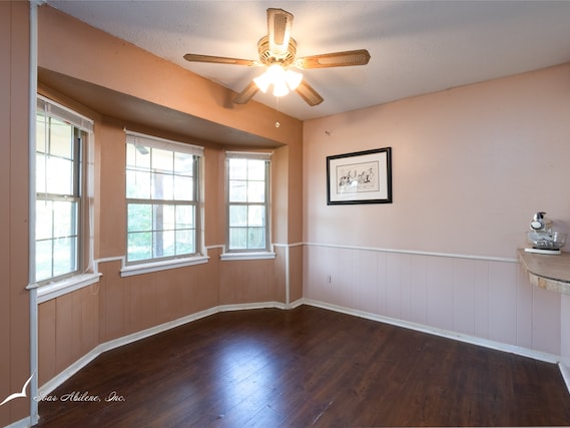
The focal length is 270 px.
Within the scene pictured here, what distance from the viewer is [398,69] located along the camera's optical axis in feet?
8.01

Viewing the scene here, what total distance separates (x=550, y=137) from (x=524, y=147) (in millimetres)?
176

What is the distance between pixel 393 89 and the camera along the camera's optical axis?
112 inches

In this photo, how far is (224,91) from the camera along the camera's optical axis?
275 cm

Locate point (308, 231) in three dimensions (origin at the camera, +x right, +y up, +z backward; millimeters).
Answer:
(317, -241, -3870)

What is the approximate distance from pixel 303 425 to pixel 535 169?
9.07ft

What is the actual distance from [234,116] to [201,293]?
2088 millimetres

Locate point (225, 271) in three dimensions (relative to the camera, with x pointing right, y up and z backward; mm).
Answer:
(-773, -741, -3543)

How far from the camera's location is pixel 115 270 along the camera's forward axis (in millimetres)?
2559

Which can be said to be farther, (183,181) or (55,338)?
(183,181)

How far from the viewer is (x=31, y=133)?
5.27 ft

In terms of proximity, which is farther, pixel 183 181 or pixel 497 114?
pixel 183 181

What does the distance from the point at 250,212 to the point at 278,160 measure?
0.80 meters

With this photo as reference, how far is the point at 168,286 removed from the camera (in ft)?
9.76

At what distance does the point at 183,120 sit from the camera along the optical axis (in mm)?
2610

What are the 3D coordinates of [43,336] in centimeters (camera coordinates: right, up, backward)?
(-165, -83, -184)

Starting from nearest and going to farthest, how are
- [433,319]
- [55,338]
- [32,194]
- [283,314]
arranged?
[32,194], [55,338], [433,319], [283,314]

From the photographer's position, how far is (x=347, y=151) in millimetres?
3488

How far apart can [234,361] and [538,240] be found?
8.73 ft

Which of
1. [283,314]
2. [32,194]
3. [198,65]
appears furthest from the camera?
[283,314]

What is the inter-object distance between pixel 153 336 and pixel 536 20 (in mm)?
4017

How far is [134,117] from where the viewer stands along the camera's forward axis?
8.32ft

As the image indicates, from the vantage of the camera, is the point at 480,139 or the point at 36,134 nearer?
the point at 36,134
